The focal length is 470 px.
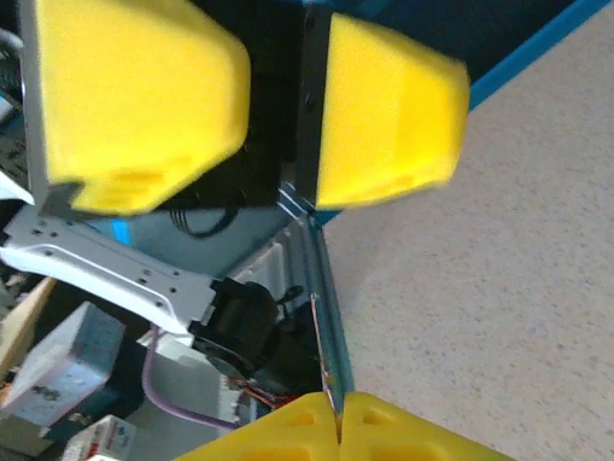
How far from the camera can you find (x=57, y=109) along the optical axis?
0.257 ft

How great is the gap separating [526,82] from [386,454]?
25.12 inches

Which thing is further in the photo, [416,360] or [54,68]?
[416,360]

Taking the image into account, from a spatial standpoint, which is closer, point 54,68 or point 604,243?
point 54,68

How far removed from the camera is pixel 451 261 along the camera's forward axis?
0.497 m

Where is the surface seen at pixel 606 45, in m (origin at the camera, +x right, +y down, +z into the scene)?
(0.351, -0.218, 0.536)

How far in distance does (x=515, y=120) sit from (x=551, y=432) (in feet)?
1.256

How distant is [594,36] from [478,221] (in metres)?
0.287

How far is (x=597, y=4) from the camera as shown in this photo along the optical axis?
604 mm

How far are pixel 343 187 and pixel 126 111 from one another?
7.3cm

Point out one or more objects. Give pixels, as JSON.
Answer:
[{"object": "key", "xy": [329, 385]}]

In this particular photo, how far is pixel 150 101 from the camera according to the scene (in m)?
0.076

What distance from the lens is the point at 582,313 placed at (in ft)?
1.184

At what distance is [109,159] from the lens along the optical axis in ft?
0.256

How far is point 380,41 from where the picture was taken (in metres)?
0.121

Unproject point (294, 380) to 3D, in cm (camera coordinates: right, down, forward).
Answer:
(-1.3, 16.2, 50.7)

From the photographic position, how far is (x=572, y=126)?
0.495m

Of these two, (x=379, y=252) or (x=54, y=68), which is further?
(x=379, y=252)
